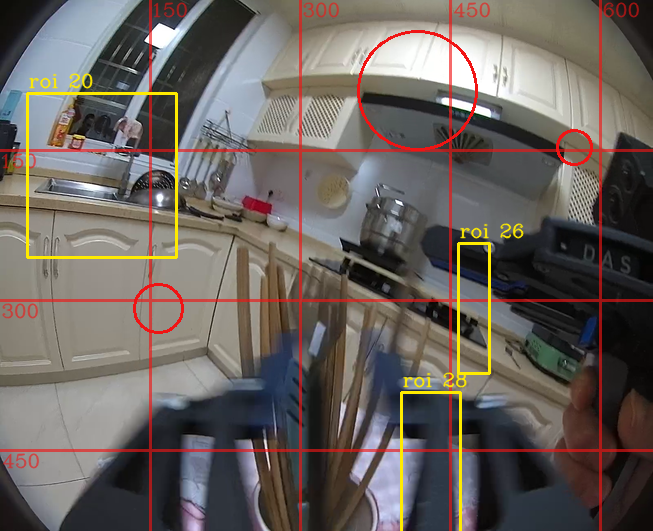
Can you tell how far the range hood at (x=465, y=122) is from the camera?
0.724 metres
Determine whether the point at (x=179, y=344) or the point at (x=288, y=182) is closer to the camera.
The point at (x=179, y=344)
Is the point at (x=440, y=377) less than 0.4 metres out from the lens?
No
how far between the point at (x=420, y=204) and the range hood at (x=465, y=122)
0.598 metres
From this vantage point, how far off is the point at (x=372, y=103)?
0.894 metres
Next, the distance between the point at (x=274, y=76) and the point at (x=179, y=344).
1.756 metres
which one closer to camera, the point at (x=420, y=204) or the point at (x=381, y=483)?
The point at (x=381, y=483)
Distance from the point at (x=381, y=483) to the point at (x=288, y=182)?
1.781 metres
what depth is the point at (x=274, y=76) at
1.288 metres
